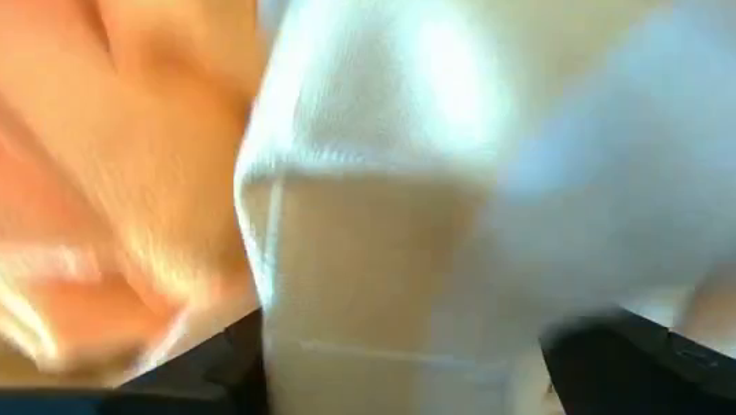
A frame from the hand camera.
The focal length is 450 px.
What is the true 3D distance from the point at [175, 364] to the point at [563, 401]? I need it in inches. 2.9
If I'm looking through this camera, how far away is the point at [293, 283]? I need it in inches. 3.2
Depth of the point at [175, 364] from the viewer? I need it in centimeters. 6.5
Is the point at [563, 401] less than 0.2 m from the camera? Yes.
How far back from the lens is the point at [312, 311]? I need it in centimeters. 8.0
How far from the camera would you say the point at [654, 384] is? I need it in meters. 0.062
